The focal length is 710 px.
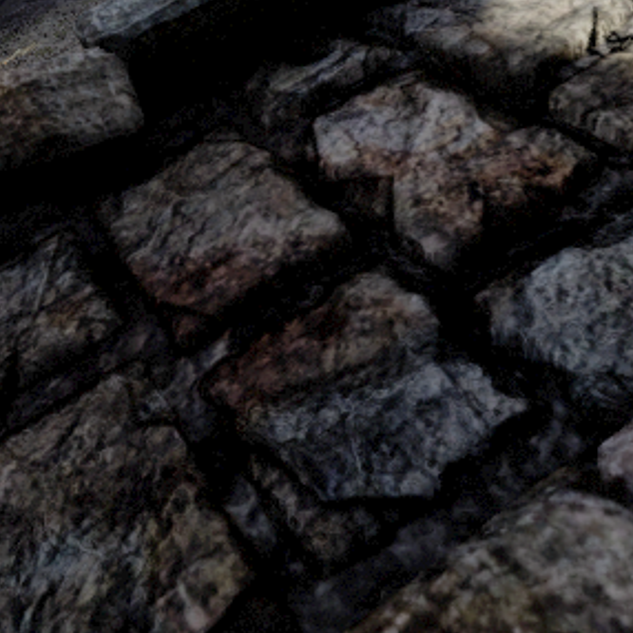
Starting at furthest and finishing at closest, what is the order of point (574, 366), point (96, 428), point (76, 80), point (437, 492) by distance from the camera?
1. point (76, 80)
2. point (96, 428)
3. point (574, 366)
4. point (437, 492)

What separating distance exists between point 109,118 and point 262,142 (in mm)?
403

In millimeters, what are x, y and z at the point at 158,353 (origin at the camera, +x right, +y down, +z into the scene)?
(-314, 64, 1395)

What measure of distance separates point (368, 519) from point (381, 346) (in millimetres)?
305

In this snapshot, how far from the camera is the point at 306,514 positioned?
114 centimetres

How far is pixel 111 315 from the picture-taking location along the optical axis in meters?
1.48

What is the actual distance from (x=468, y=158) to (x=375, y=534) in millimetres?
842

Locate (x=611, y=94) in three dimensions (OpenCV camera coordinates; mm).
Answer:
(655, -507, 1609)

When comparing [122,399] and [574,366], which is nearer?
[574,366]

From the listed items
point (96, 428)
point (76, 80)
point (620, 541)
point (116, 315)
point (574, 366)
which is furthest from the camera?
point (76, 80)

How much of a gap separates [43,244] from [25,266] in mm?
74

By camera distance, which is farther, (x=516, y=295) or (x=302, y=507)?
(x=516, y=295)

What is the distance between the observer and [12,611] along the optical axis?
44.6 inches

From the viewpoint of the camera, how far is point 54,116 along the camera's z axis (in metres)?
1.72

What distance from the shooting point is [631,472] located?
82 centimetres

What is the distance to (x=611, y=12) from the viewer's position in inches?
71.2

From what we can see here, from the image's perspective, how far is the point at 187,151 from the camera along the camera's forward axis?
1806 mm

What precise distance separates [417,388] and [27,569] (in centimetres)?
69

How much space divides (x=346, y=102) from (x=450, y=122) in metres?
0.29

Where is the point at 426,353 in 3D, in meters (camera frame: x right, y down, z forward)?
(0.18, 0.05, 1.28)

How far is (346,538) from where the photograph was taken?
3.65 ft

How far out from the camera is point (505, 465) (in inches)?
44.8
